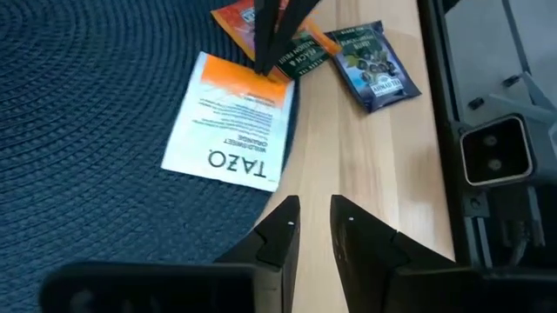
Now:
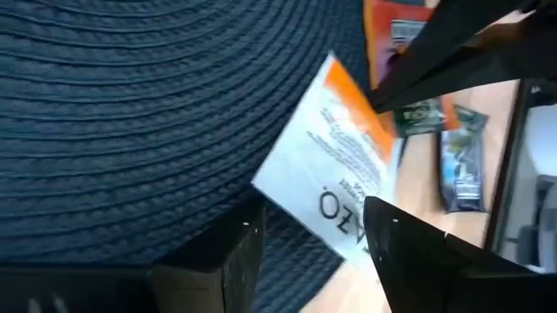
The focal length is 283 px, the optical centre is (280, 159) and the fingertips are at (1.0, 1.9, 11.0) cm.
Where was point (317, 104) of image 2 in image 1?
[195, 99]
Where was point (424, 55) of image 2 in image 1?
[263, 17]
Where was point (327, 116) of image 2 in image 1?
[205, 102]
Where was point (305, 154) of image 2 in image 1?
[193, 135]
